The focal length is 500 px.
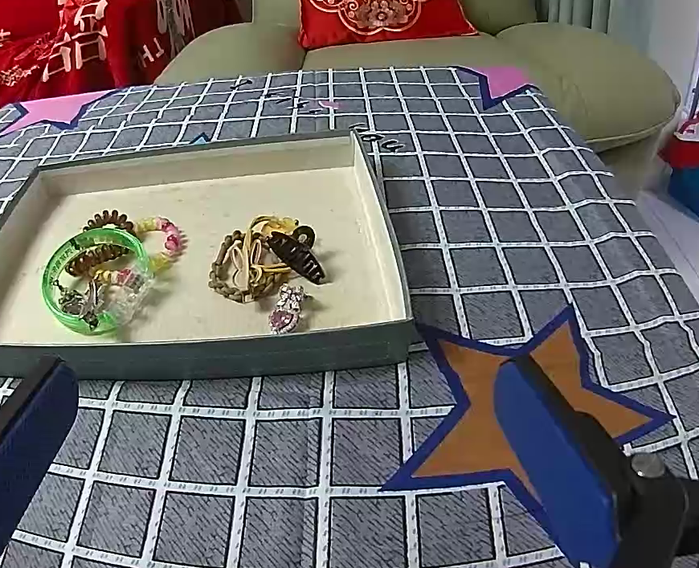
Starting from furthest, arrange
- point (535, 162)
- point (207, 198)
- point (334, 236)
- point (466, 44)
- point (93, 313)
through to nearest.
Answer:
point (466, 44), point (535, 162), point (207, 198), point (334, 236), point (93, 313)

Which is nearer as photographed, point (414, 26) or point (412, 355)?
point (412, 355)

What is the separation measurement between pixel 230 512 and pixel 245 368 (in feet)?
0.256

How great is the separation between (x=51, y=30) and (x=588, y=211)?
1.636 meters

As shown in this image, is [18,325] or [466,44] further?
[466,44]

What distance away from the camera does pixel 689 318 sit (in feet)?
0.913

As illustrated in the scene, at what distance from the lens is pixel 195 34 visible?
1214 millimetres

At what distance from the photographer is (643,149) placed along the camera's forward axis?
79.3 centimetres

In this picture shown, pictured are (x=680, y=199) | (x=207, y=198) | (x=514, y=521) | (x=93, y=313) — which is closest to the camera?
(x=514, y=521)

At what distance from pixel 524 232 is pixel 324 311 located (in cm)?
16.3

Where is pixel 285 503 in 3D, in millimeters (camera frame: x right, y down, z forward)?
(-26, 101, 210)

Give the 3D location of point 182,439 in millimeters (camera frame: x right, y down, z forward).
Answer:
(-81, 81, 231)

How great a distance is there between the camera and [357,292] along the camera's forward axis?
0.305 m

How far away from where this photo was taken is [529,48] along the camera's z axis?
0.896 m

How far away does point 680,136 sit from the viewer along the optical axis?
119.4 cm

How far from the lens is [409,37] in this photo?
97.8 centimetres

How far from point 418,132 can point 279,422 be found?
1.053ft

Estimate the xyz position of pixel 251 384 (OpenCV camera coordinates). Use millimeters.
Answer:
(-52, 55, 259)

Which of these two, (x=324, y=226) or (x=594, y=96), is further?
(x=594, y=96)

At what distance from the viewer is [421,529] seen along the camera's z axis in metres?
0.201

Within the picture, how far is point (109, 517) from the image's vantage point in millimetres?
197

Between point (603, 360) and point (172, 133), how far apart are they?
0.438 metres

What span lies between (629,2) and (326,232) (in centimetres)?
102.5
